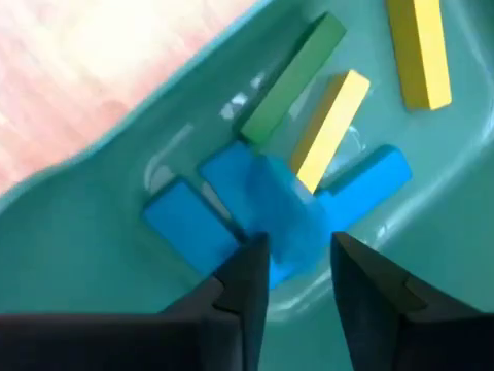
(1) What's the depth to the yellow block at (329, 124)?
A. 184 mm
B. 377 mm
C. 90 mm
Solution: A.
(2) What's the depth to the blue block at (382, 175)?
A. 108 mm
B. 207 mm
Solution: B.
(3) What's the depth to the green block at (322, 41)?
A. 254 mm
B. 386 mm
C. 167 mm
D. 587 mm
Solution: C.
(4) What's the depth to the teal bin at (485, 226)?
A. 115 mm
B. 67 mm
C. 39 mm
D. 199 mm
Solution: D.
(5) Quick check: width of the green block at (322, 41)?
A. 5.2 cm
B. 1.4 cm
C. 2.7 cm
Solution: B.
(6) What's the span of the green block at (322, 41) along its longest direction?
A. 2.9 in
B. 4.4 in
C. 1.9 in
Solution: A.
